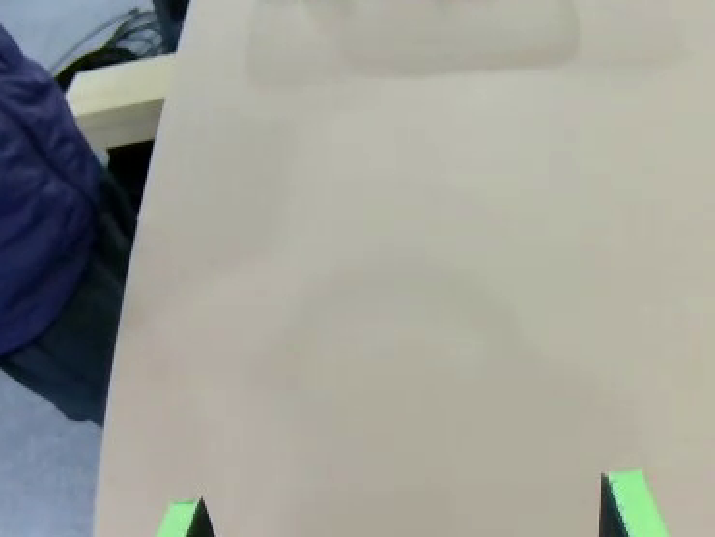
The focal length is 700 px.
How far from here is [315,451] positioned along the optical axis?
49.7 cm

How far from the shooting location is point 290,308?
0.557 m

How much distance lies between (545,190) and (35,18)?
2386mm

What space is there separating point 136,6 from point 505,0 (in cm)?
188.8

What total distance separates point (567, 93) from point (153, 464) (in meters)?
0.484

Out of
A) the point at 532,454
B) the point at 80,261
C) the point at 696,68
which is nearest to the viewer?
the point at 532,454

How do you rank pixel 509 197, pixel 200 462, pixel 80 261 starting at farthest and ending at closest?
1. pixel 80 261
2. pixel 509 197
3. pixel 200 462

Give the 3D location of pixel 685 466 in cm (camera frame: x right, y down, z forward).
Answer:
(23.3, 14.0, 44.8)

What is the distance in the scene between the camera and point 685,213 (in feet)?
1.790

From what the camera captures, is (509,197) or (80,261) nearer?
(509,197)

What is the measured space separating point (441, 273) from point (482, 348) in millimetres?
72

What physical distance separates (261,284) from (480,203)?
0.192 m

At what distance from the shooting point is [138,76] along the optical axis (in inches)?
66.96

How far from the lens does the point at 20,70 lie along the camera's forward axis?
661 millimetres

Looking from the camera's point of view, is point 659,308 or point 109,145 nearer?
point 659,308

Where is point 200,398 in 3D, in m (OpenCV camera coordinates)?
(-0.123, 0.100, 0.530)

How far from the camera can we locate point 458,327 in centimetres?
52.7

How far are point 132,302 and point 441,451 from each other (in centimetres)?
29.0

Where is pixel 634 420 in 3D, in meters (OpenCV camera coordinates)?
(0.200, 0.108, 0.471)

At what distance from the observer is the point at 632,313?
0.510 metres

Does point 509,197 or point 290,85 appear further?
point 290,85

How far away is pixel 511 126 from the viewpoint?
0.613m

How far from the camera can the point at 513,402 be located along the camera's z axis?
0.493 meters
